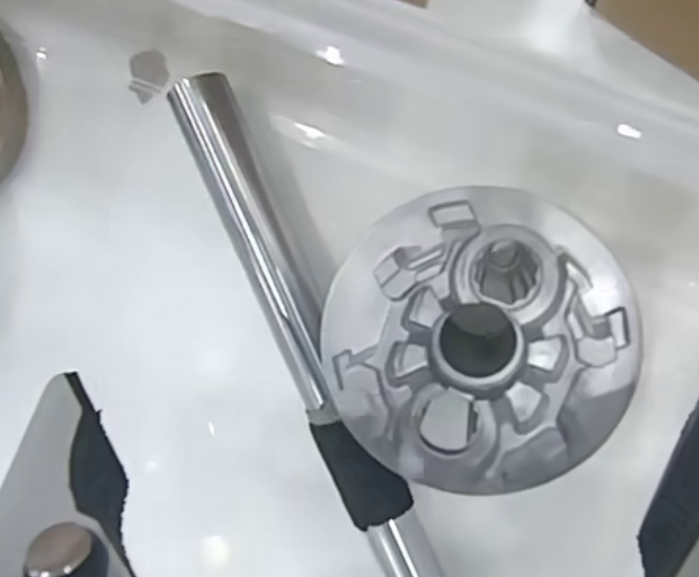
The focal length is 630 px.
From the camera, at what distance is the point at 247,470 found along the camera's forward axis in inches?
7.32

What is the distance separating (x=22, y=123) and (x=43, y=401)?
10.2 centimetres

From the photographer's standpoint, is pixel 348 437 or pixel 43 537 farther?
pixel 348 437

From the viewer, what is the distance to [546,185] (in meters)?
0.154

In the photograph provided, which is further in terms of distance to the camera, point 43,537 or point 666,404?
point 666,404

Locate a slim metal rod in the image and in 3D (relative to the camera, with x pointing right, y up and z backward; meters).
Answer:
[248, 222], at (-0.025, 0.016, -0.162)

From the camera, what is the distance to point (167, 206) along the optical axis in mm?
176

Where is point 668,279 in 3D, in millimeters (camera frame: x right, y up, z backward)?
(81, 2, -151)

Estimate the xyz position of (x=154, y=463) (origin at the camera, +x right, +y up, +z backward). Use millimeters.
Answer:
(-57, -52, -192)

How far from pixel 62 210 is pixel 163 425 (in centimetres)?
6.6

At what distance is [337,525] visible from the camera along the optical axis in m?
0.183

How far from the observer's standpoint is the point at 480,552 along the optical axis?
0.570 ft

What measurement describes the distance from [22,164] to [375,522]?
137 millimetres

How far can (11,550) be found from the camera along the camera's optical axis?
86 millimetres

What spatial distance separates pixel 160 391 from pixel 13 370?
47mm

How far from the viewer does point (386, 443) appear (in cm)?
13.0

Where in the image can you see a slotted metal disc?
(480,359)

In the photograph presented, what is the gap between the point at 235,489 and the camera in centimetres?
18.8
